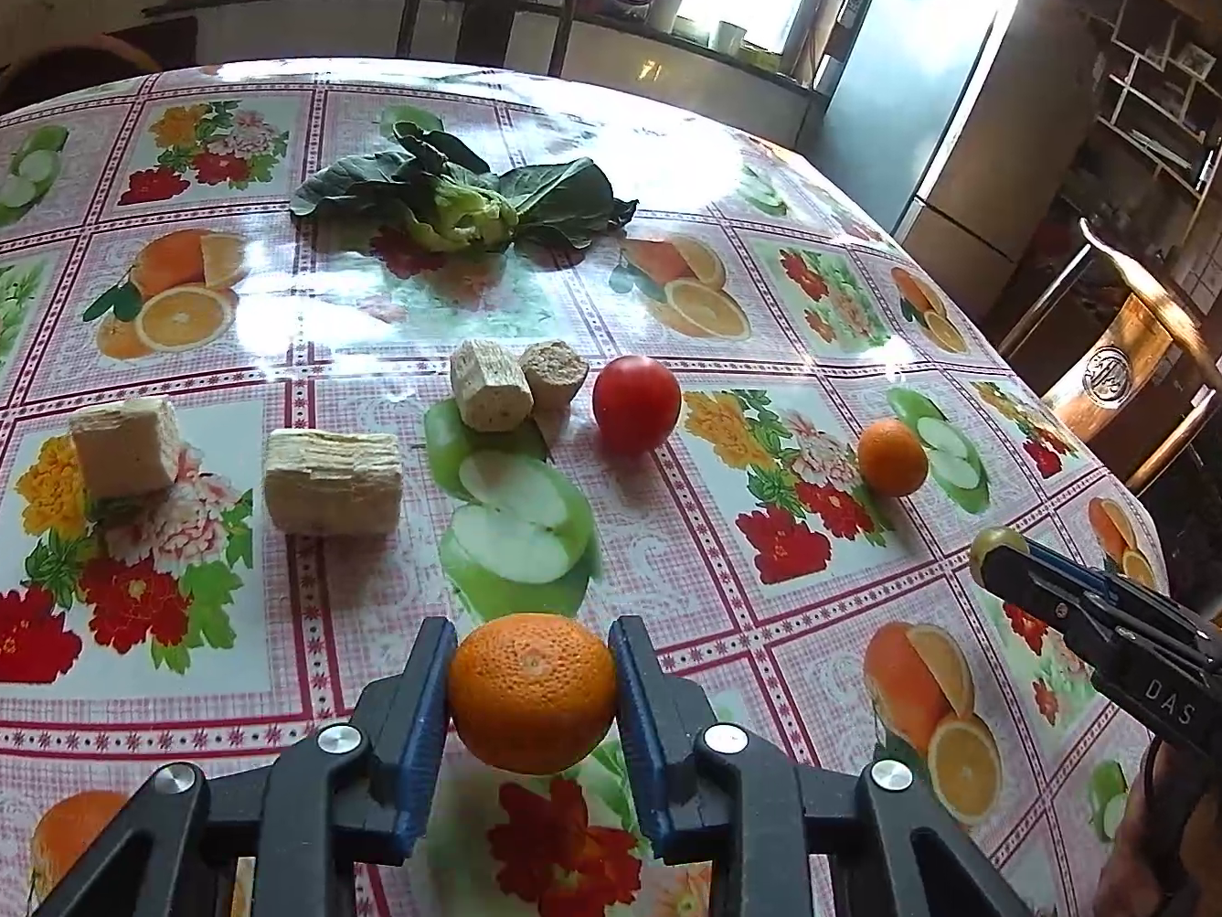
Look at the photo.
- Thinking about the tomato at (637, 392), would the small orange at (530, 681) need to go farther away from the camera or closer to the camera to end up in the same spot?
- farther
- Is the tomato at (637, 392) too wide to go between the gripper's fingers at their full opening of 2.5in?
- no
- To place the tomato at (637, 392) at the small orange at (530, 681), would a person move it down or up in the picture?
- down
